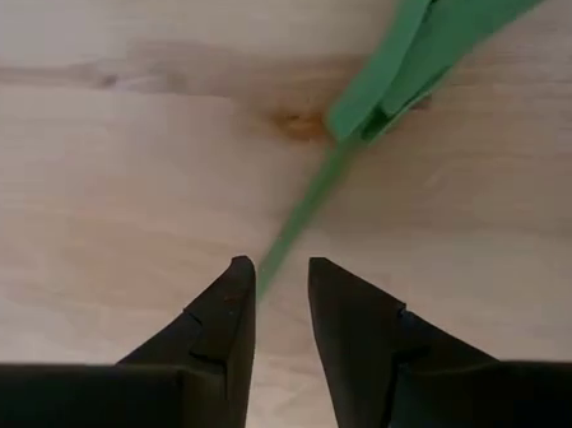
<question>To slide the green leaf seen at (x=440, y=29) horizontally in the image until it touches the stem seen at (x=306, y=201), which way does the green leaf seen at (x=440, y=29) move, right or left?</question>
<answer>left</answer>
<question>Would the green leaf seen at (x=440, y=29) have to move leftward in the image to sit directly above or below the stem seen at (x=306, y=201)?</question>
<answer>yes</answer>
